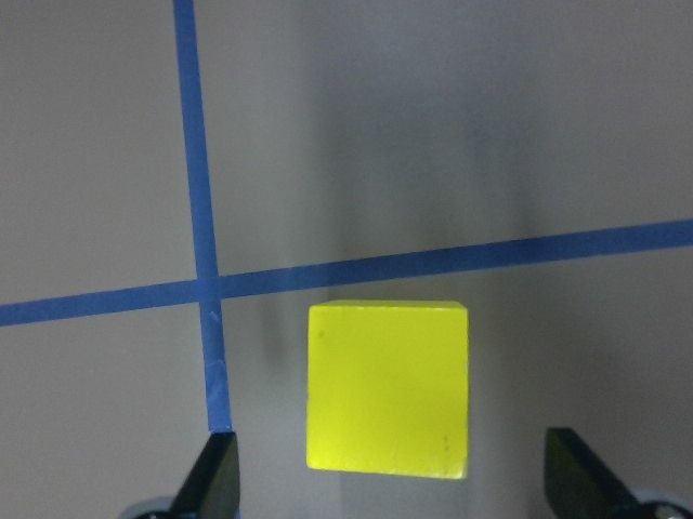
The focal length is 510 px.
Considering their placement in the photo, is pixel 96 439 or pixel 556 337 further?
pixel 96 439

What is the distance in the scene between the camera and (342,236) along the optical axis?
0.225 m

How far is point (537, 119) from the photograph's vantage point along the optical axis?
21.3 cm

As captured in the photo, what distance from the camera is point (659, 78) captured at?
20.6 centimetres

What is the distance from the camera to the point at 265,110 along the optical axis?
0.231m

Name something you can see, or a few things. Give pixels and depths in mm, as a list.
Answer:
- yellow block (388,387): 167 mm

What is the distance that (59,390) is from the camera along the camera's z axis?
0.812 ft

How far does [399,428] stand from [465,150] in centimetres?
11.9

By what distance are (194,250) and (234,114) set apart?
2.60 inches

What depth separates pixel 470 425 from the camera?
21.7cm

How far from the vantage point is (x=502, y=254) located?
215mm

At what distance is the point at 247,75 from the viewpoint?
23.3 centimetres

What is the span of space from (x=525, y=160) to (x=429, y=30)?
0.071m

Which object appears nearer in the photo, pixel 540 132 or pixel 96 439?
pixel 540 132

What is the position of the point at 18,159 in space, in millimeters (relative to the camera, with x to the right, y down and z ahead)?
(-168, -50, 252)

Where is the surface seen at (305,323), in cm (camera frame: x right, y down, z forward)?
(-2.2, 2.9, 22.7)

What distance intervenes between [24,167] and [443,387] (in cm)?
22.9
